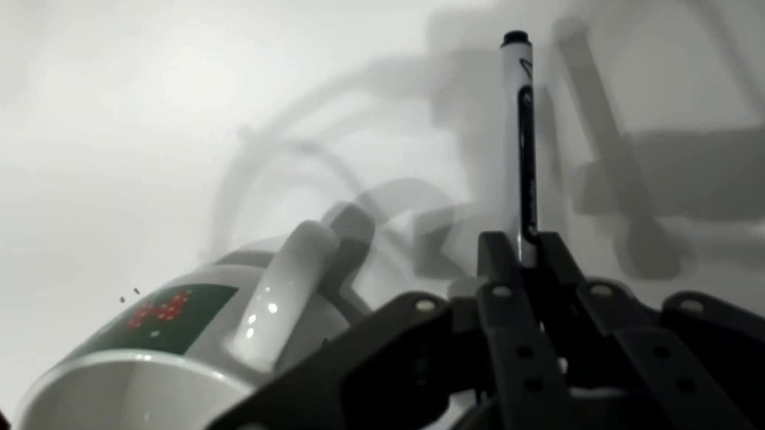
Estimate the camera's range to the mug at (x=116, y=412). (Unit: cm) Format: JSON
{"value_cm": 23.0}

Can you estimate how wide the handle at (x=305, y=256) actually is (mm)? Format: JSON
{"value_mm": 17}

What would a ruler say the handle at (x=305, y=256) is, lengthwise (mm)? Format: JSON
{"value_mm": 54}

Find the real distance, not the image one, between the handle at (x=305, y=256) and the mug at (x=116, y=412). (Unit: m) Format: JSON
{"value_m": 0.124}

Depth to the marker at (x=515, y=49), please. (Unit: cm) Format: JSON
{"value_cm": 15.1}

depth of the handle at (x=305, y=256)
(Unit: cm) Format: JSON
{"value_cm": 18.2}

